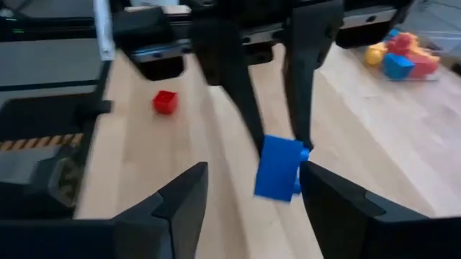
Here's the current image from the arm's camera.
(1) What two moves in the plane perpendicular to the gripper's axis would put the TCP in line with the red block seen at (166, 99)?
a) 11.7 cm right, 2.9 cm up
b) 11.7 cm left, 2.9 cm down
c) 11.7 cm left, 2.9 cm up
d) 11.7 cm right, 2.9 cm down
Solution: b) 11.7 cm left, 2.9 cm down
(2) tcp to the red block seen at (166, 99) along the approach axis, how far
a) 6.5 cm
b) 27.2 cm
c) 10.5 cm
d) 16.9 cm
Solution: b) 27.2 cm
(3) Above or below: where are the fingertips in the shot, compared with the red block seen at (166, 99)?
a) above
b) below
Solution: b) below
